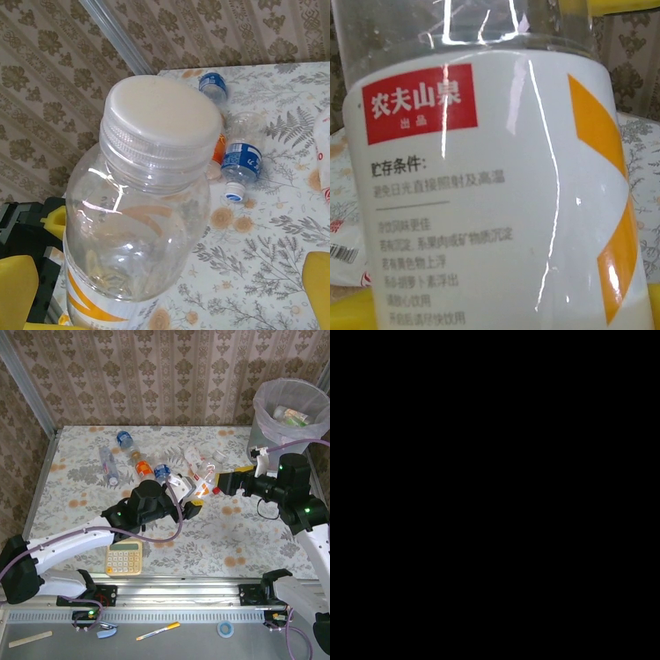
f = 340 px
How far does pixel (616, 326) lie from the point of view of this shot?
58 mm
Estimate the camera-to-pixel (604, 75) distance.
70 mm
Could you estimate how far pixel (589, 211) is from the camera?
59 mm
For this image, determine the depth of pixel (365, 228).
65 mm
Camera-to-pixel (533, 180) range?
57 mm
